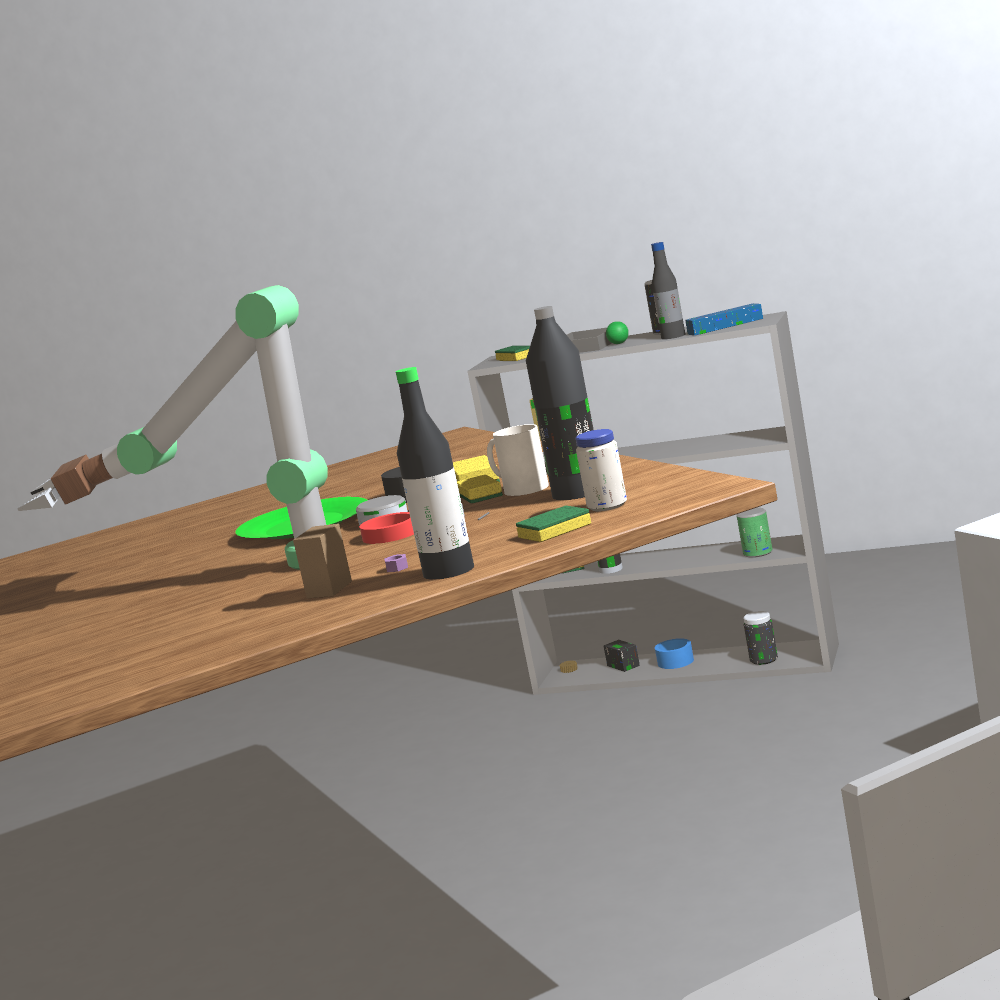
The true length of the box at pixel [322, 561], not its pixel size, is 0.1m.
The z-distance from the camera to the bottle at pixel [558, 402] is 2.6m.
The estimated distance from the sponge at pixel [479, 488] to the roll of tape at pixel [387, 528] is 0.2m.
The camera sees the box at pixel [322, 561] at a depth of 2.3m.
